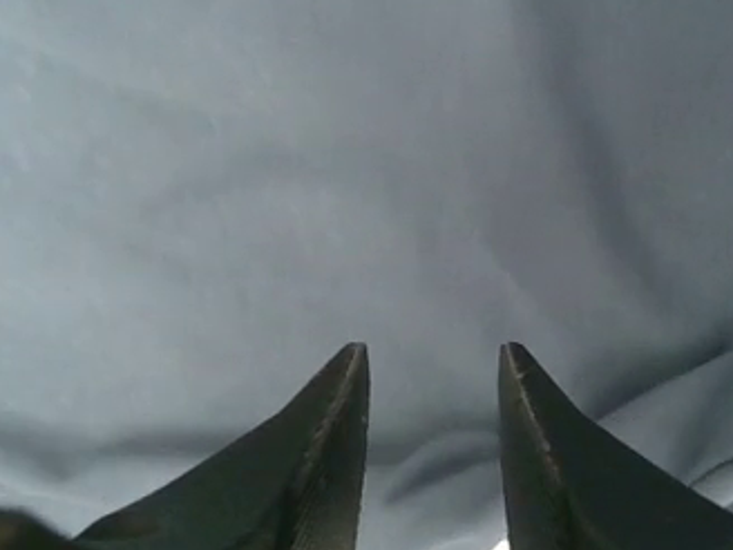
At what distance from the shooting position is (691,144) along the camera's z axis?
16.8cm

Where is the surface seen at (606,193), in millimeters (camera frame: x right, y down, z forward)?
(50, -17, 178)

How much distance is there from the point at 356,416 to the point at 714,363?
9.9 centimetres

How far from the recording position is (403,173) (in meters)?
0.19

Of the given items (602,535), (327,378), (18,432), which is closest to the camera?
(602,535)

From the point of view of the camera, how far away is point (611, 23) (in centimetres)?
16.4

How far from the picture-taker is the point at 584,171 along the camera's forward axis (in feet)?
0.58

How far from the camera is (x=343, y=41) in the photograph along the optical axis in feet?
0.60

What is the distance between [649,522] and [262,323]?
154mm

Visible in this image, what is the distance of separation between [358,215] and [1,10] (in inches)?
3.78

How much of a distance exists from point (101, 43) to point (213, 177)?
0.04 m

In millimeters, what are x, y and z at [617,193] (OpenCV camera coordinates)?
(52, -17, 177)

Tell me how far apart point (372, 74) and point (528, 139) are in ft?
0.12

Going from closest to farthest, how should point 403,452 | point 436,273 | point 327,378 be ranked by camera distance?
1. point 327,378
2. point 436,273
3. point 403,452

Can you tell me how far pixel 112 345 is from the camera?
0.783 ft

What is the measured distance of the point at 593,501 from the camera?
8.0 centimetres

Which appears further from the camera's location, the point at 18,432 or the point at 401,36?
the point at 18,432

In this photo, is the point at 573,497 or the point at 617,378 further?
the point at 617,378

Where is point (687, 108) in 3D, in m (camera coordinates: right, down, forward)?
(0.063, -0.032, 0.165)

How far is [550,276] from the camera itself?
189 millimetres

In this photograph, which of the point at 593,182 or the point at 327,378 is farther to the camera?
the point at 593,182

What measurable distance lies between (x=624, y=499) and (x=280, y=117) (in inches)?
5.28

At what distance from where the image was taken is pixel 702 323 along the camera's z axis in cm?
18.2
